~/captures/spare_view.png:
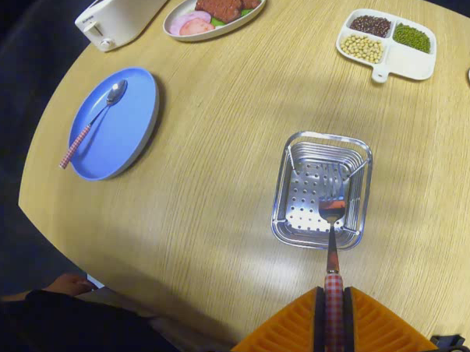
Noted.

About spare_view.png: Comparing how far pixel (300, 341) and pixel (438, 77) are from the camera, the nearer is pixel (300, 341).
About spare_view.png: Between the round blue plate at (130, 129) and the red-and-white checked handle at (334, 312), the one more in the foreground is the red-and-white checked handle.
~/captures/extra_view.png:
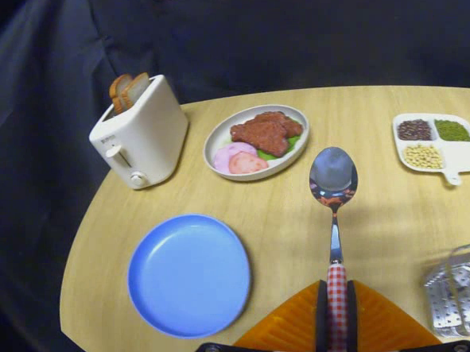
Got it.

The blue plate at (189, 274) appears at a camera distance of 329 millimetres.
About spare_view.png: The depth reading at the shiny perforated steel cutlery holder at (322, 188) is 269 millimetres.
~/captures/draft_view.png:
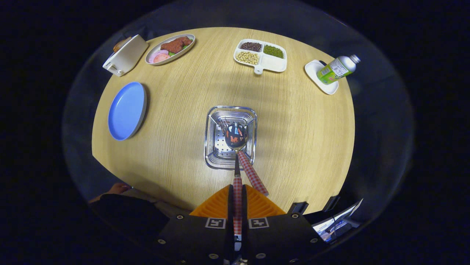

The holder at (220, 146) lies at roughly 262 millimetres from the camera.
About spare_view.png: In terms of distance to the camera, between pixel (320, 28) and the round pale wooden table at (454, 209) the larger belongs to pixel (320, 28).
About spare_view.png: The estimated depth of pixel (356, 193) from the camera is 258 millimetres.
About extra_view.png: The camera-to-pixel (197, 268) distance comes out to 331 millimetres.
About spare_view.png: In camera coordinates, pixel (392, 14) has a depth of 302 millimetres.
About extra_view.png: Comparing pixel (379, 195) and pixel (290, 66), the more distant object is pixel (290, 66).
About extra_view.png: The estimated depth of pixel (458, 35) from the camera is 365 millimetres.
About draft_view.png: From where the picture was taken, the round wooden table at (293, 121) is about 274 millimetres away.
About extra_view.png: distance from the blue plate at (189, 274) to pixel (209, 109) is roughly 474 millimetres
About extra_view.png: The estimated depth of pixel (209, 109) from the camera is 659 millimetres.
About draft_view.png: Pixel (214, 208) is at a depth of 87 millimetres.
